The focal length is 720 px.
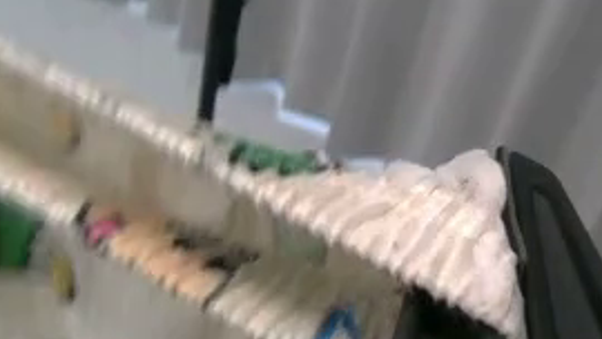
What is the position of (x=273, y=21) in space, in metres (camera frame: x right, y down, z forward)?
(-0.059, -0.363, 1.817)

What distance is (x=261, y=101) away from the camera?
1893 millimetres

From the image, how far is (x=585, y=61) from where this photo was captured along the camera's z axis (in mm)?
1263

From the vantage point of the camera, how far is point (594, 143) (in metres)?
1.300

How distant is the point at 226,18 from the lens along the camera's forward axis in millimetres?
1021

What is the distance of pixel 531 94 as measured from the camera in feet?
4.406

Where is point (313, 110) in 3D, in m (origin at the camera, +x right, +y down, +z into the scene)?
(0.038, -0.146, 1.814)

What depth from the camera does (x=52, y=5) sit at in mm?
2077

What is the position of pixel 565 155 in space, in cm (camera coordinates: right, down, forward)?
(52.4, -3.0, 136.4)

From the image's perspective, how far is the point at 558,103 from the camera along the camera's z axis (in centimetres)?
132.9

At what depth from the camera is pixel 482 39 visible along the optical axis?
139.6 centimetres

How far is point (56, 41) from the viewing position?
6.381 ft
